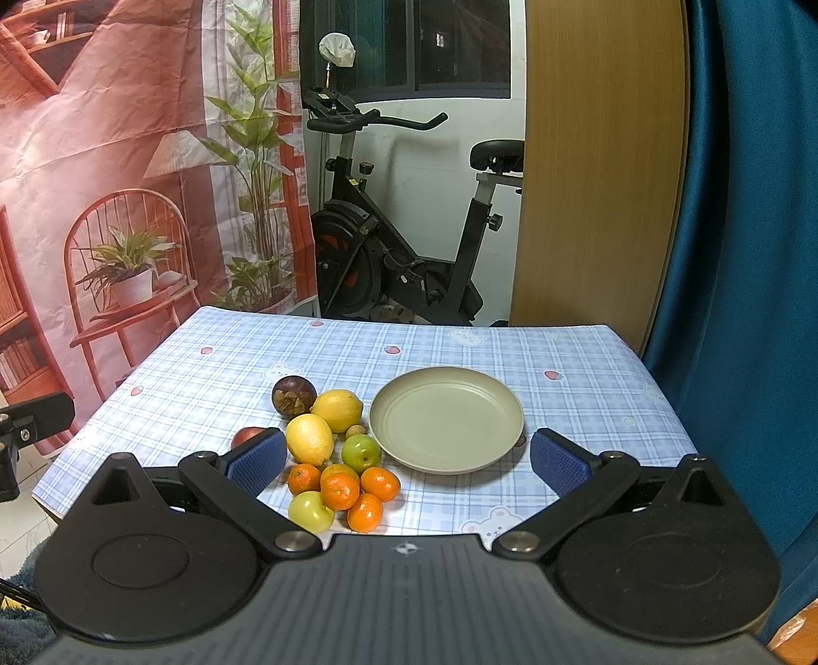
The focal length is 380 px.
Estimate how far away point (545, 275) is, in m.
0.74
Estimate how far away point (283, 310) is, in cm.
137.4
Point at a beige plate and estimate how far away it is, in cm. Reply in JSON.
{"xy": [447, 421], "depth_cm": 48.5}
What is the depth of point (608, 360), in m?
0.59
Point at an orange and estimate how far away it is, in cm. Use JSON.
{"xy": [379, 481], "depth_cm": 37.4}
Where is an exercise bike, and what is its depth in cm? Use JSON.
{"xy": [367, 264], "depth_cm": 141.1}
